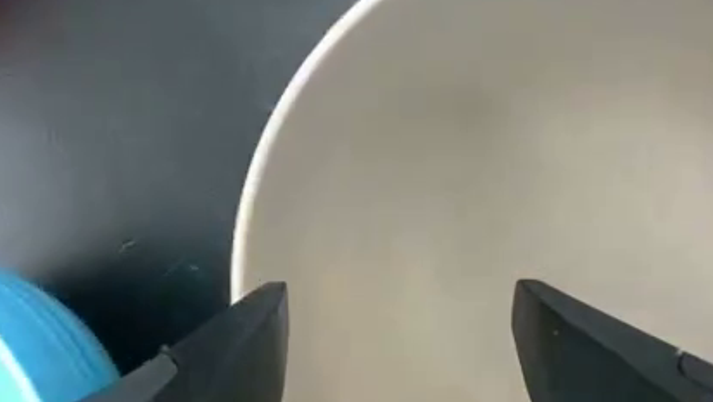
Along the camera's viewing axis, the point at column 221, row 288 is 7.6 in out.
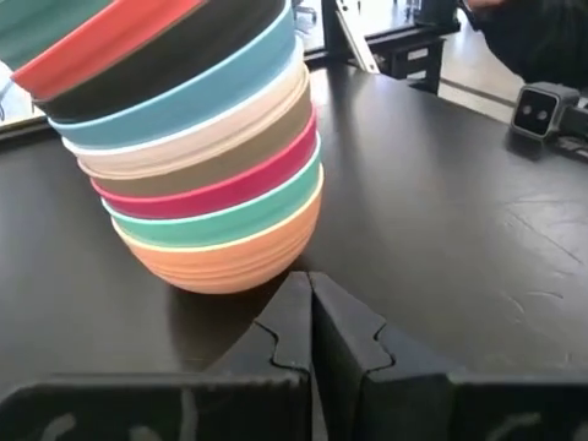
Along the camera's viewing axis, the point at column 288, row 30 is 7.6 in out.
